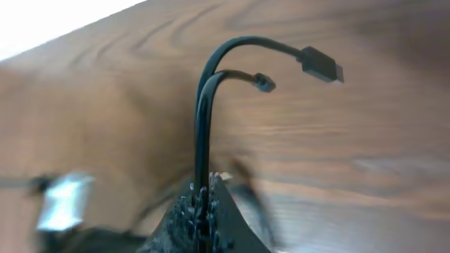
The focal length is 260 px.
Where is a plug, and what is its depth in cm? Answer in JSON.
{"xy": [319, 66], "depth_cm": 30.4}
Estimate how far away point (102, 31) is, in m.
0.560
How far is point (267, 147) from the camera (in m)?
0.319
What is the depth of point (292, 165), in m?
0.299
